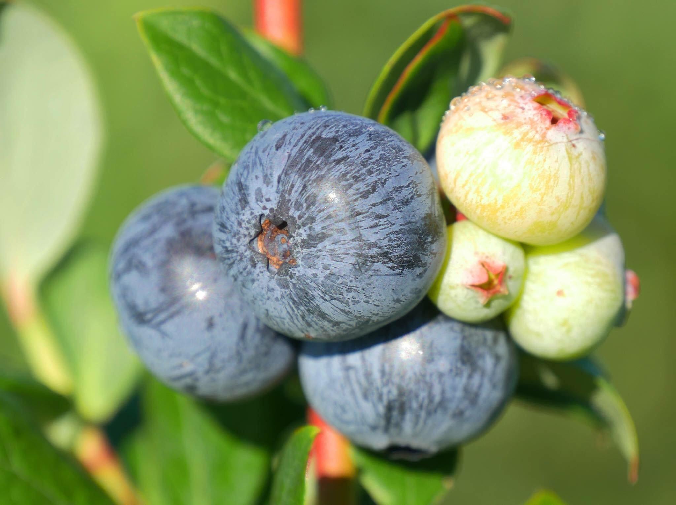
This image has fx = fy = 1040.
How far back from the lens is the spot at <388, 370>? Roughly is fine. About 0.07 meters
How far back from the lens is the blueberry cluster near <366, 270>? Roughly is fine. About 0.06 meters
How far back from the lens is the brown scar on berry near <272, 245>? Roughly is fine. About 0.07 meters
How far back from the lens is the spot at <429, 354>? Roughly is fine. About 0.07 meters
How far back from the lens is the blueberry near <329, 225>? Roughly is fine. About 0.06 meters
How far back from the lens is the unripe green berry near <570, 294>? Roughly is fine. About 0.07 meters
